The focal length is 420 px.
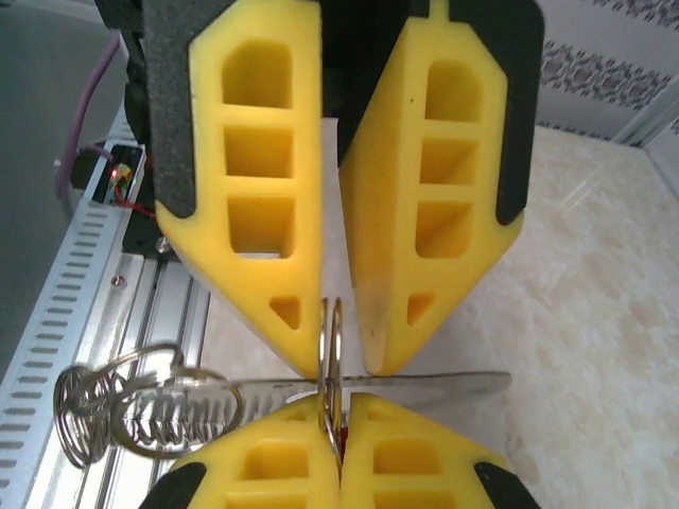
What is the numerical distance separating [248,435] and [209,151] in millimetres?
49

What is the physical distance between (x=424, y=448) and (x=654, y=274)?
0.631 meters

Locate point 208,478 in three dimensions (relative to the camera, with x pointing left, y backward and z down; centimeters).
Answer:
(1.9, -6.1, 3.2)

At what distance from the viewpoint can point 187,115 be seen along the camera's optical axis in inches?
2.51

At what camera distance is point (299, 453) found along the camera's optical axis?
2.81 inches

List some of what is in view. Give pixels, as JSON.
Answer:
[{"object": "keyring", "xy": [334, 356]}]

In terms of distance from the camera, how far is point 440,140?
0.074m

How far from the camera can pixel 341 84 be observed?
0.114m

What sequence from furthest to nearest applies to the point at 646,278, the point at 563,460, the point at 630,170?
the point at 630,170 → the point at 646,278 → the point at 563,460

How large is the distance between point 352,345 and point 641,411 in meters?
0.310

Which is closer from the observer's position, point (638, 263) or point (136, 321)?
point (136, 321)

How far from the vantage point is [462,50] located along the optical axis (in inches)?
2.83

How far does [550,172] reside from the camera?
2.053ft

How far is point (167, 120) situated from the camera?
0.064m

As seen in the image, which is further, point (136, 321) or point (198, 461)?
point (136, 321)

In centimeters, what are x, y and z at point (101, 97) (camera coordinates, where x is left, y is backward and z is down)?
(26.9, -46.6, -18.3)

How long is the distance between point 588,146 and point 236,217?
791 millimetres

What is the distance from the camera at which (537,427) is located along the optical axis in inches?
14.91
